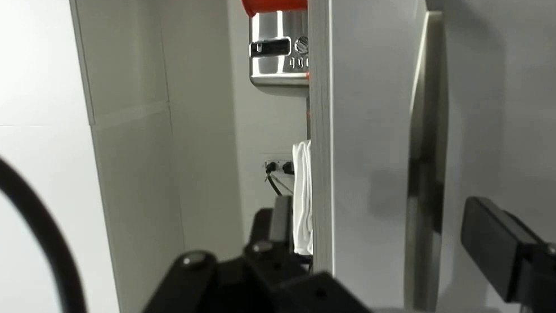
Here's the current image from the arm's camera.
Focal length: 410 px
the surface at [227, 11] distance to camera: 1.082 m
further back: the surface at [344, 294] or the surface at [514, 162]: the surface at [514, 162]
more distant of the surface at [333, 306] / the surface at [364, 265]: the surface at [364, 265]
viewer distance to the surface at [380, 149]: 0.185 m
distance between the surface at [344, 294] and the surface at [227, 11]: 1.079 m
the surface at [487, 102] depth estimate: 0.171 m
